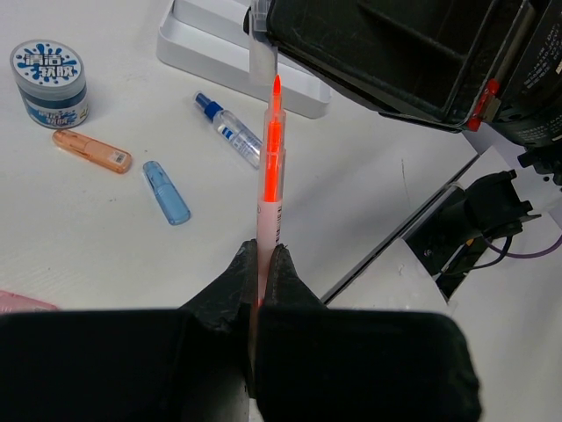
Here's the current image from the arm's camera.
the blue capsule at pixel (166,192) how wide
about 2.5 cm
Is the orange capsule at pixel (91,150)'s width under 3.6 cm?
yep
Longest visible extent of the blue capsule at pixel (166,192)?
about 8.7 cm
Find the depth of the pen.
about 12.8 cm
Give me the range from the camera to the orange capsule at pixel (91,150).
about 38.9 cm
